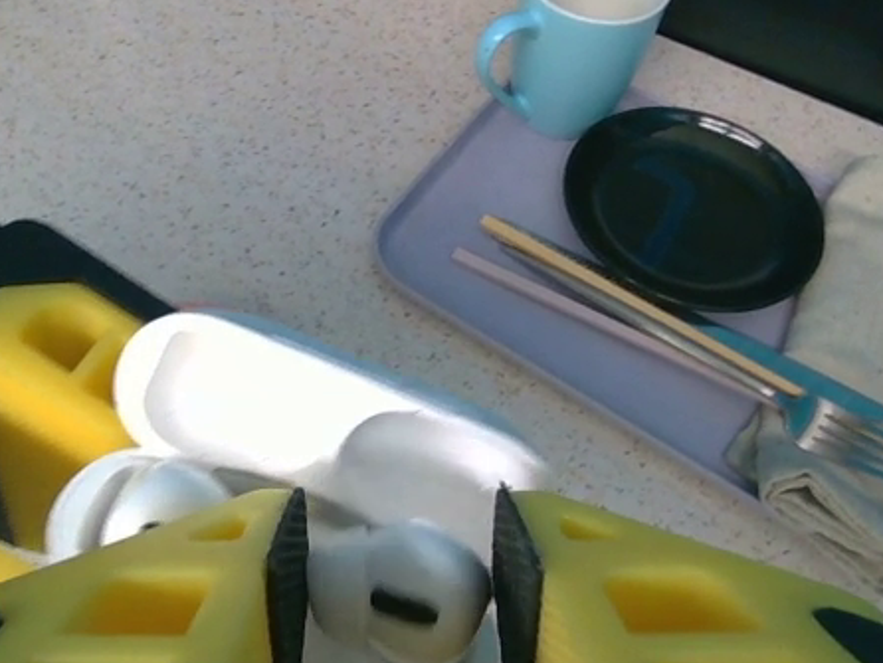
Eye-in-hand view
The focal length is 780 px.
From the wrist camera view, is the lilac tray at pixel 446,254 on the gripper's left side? no
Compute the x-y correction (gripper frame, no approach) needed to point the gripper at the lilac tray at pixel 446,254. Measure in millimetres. Right 30 millimetres; down 129 millimetres.
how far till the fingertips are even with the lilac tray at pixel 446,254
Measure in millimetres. About 324 millimetres.
